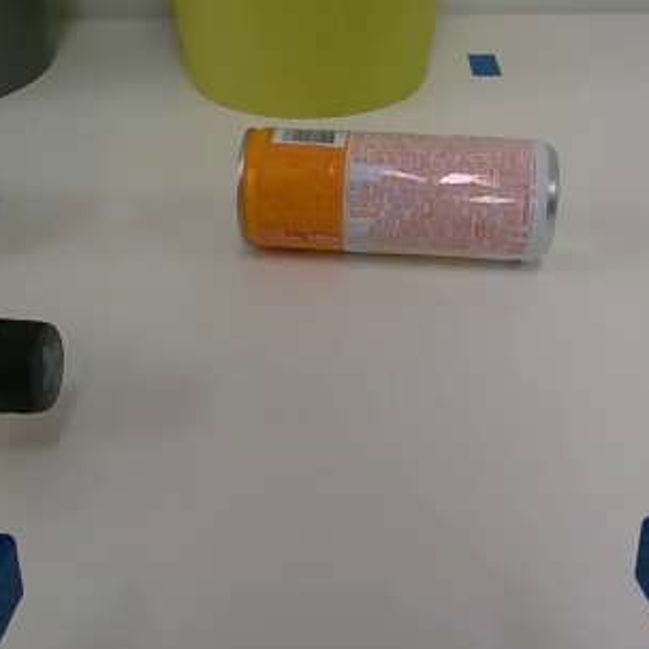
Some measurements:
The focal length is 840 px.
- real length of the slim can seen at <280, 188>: 13.1 centimetres
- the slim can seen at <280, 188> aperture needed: 5.0 centimetres
